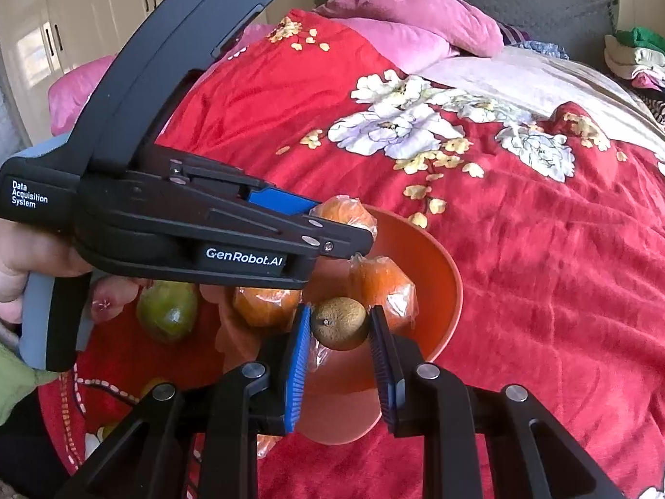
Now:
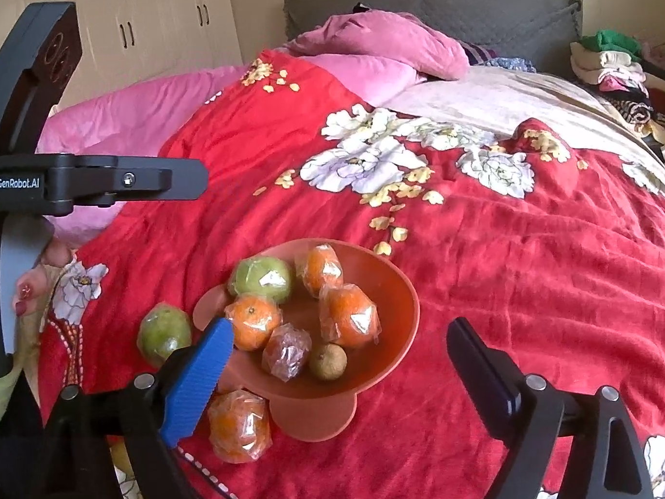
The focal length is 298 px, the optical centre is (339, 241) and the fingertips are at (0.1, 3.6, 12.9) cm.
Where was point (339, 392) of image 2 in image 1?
[364, 389]
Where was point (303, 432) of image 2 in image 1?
[320, 433]
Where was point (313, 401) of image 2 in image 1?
[334, 398]
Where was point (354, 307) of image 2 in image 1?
[391, 285]
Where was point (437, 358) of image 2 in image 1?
[475, 351]
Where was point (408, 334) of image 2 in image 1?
[450, 320]
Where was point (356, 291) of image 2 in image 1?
[391, 265]
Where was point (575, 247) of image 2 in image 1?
[618, 241]
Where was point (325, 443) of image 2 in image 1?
[344, 446]
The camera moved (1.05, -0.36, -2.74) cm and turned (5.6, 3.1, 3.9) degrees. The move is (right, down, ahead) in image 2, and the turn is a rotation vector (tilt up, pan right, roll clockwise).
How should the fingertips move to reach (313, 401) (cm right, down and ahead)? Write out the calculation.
Match in image 1: (334, 398)
Lens distortion: too large to triangulate
Depth ≈ 14.1 cm
Right of the camera ≈ -1.3 cm
Down from the camera ≈ 8.5 cm
Offset = (right, down, depth) - fingertips = (-1.3, 8.5, 14.1) - (0.1, 3.6, 12.9) = (-1.4, 4.9, 1.2) cm
Between the fingers? no
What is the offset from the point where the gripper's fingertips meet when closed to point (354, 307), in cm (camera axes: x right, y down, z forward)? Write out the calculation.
Match in image 1: (391, 285)
Lens distortion: small
Without the rotation = (391, 285) rotated by (-5.6, -3.1, -3.9) degrees = (379, 312)
Parallax in x = 379 - 354 = 25 px
Pixels from centre = 379 - 339 = 40 px
Depth = (focal length * move right - pixels from centre * move ahead) / parallax = (298 * 1.05 - 40 * (-2.74)) / 25 = (312.9 - (-109.6)) / 25 = 422.5 / 25 = 16.9 cm
Right of the camera = (x - centre x) * depth / focal length = (354 - 339) * 16.9 / 298 = 0.9 cm
Down from the camera = (y - centre y) * depth / focal length = (307 - 241) * 16.9 / 298 = 3.7 cm
Offset = (right, down, depth) - fingertips = (0.9, 3.7, 16.9) - (0.1, 3.6, 12.9) = (0.8, 0.1, 4.0) cm
Between the fingers? no
